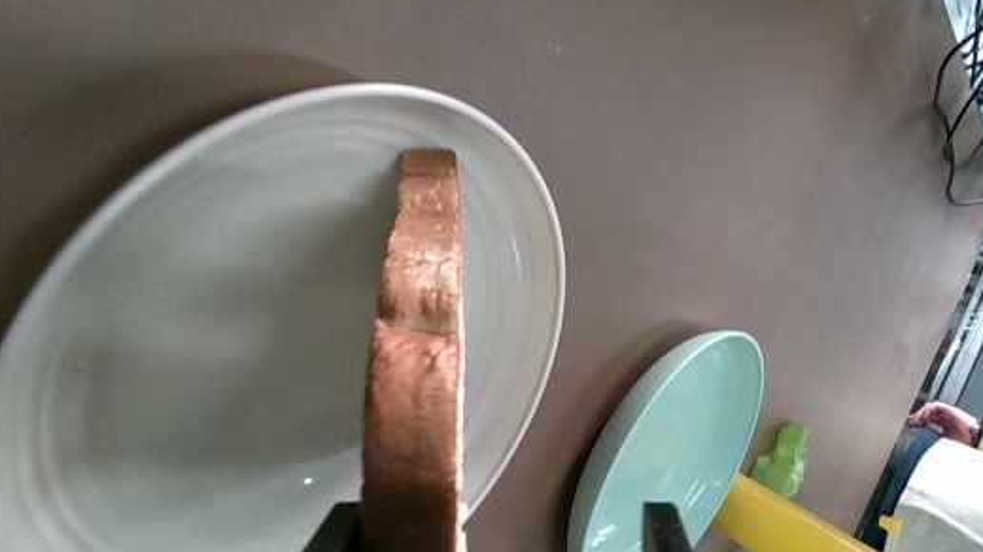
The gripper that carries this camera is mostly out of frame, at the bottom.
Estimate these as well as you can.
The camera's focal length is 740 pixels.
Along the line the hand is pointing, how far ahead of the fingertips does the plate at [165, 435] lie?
2 inches.
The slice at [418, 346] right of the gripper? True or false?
False.
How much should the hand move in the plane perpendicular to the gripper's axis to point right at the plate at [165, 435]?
4 inches left / 0 inches up.
